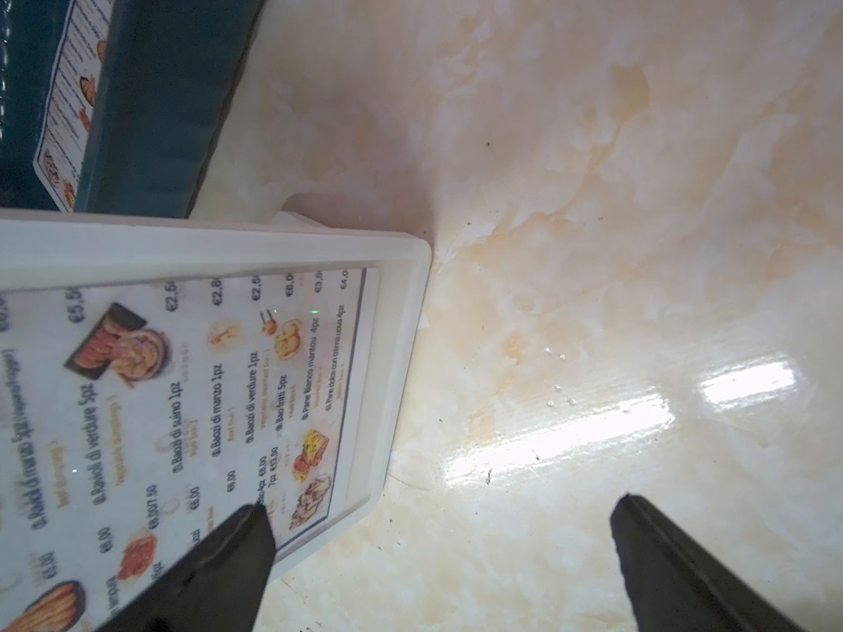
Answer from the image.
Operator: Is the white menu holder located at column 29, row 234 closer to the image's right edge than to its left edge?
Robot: No.
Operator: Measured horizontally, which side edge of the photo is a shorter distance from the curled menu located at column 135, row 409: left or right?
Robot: Left.
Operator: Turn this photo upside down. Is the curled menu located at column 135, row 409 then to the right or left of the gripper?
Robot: Right.
